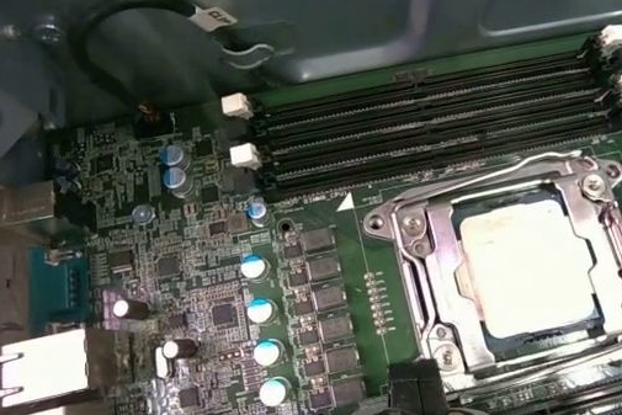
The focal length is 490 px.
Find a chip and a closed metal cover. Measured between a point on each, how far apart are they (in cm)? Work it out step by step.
Chip: at (531, 260), depth ~ 17.0 cm
Closed metal cover: at (442, 238), depth ~ 17.2 cm
Offset across the image ~ 3.1 cm
Depth offset = 17.2 - 17.0 = 0.2 cm
Straight-line distance = sqrt(offset across the image**2 + depth offset**2) = sqrt(3.1**2 + 0.2**2) = 3.1 cm
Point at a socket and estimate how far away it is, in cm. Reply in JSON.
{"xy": [439, 313], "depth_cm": 16.6}
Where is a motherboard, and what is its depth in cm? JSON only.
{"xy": [179, 266], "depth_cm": 17.2}
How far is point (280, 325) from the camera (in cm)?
16.8
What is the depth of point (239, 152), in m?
0.166
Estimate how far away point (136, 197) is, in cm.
17.9
